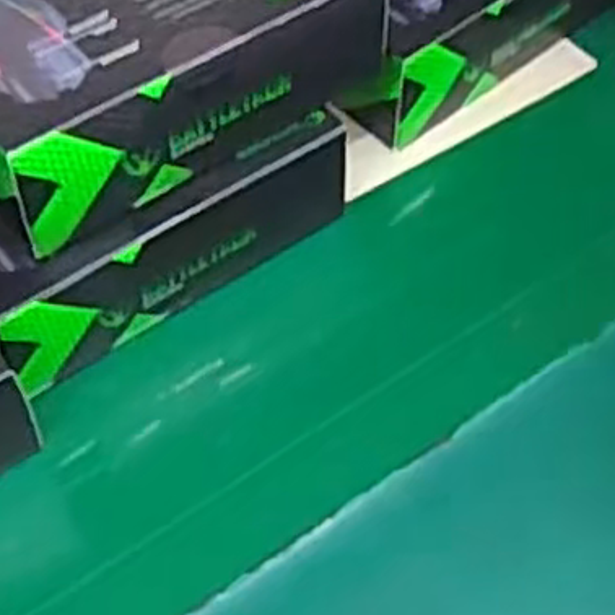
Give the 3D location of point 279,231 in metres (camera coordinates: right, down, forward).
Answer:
(-0.012, -0.030, 0.453)

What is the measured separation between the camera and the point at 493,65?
514 millimetres

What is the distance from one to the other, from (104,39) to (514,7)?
0.196 meters

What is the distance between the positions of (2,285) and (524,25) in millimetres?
264

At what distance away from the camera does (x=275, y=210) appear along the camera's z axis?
44.3 cm

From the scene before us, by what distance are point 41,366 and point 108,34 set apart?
122 millimetres

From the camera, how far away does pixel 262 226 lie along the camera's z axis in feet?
1.455

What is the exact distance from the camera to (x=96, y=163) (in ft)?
1.252

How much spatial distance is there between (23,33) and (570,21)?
0.892ft

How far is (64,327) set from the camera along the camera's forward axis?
411 millimetres

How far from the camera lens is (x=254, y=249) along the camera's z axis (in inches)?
17.66

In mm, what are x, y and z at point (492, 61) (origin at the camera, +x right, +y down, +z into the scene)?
(84, -111, 511)

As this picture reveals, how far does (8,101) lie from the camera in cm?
36.9

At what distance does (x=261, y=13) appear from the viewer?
1.302ft

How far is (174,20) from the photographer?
0.392 m

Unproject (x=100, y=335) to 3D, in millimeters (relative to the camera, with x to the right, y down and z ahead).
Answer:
(-78, 11, 421)
